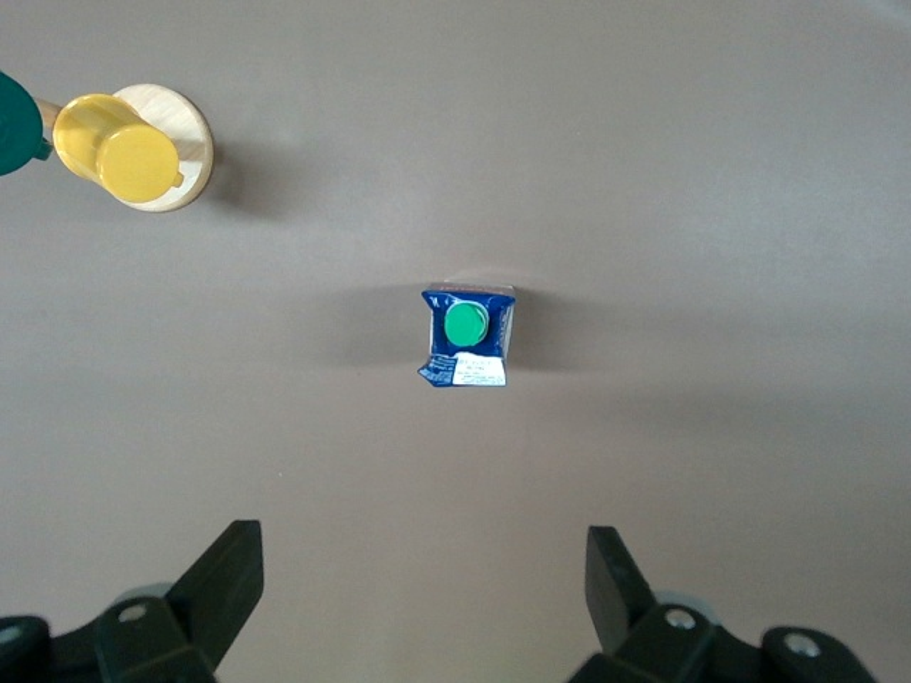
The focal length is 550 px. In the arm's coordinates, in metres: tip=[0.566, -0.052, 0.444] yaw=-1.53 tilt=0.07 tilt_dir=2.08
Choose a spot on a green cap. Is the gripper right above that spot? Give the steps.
Green cap: at (466, 320)
Spot straight below the gripper: (476, 355)
Gap right in the image ≈ 0.000 m
Gap up in the image ≈ 0.053 m
Image right, in the arm's axes = (cos(yaw), sin(yaw)) = (cos(-1.53), sin(-1.53)) = (0.041, -0.999)
Image up, in the arm's axes = (-sin(yaw), cos(yaw)) = (0.999, 0.041)
Move = gap right · image right + gap up · image up = 0.000 · (0.041, -0.999) + 0.053 · (0.999, 0.041) = (0.053, 0.002) m
Goal = tip + move = (0.566, -0.052) + (0.053, 0.002) = (0.619, -0.050) m
Distance to move = √(0.053² + 0.002²) = 0.053 m
Lined up (within 0.02 m)? 0.053 ≥ 0.02, so no
